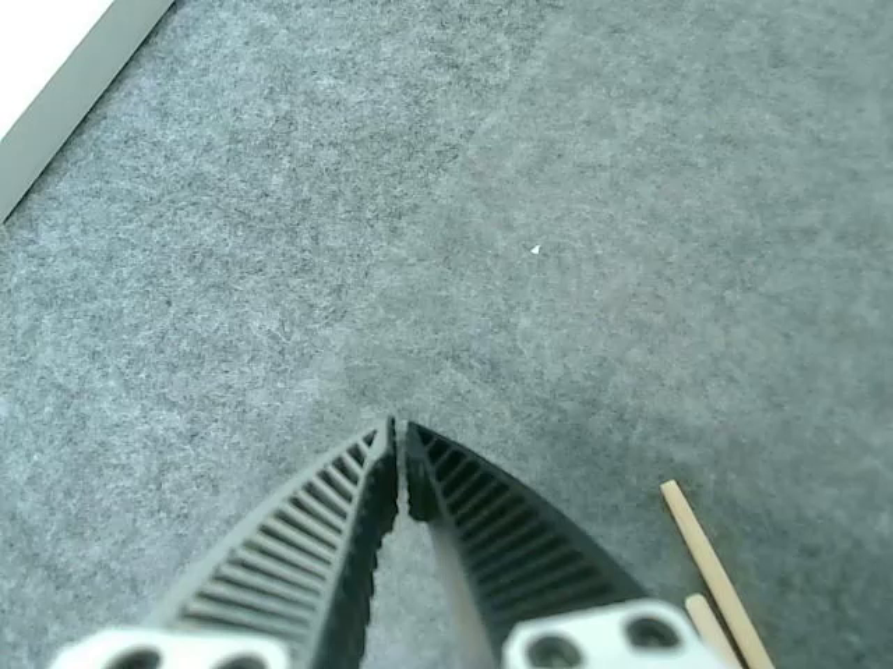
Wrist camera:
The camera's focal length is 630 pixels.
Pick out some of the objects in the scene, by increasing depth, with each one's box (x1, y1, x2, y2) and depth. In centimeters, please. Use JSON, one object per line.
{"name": "wooden chopstick", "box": [660, 481, 774, 669], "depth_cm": 15.8}
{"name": "white box", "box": [0, 0, 173, 222], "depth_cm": 21.6}

